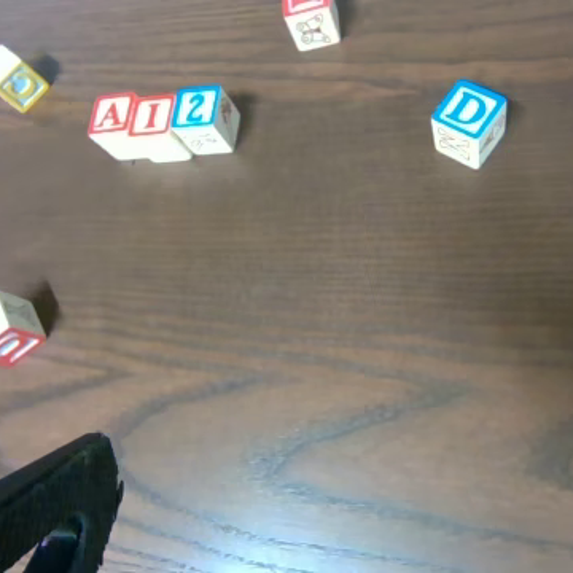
the block at (468, 118) L-R distance from jaws = 0.056 m right
the cube at (5, 74) depth along approach from the jaw tips = 0.319 m
lateral correction for the cube at (5, 74) = 0.254 m left
forward distance from fingertips along the tool axis to the block at (468, 118) = 0.211 m
Tool tip up/down in camera frame to the block at (468, 118) = up
